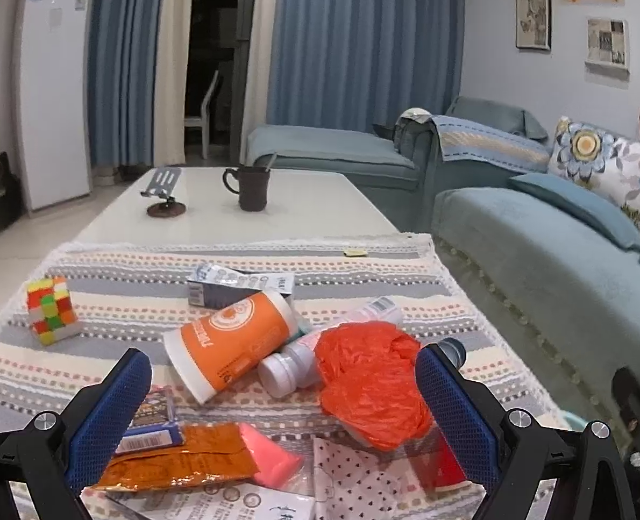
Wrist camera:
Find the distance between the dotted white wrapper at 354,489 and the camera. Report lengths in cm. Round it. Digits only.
21
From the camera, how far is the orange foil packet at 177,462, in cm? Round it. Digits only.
17
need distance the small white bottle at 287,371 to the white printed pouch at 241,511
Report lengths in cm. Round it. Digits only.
14
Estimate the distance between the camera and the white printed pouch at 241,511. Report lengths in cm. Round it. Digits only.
16
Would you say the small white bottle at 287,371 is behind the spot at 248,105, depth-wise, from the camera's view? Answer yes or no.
No.
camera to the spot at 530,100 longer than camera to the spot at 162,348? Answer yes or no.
Yes.
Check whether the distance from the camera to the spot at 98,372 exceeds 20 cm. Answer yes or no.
Yes.
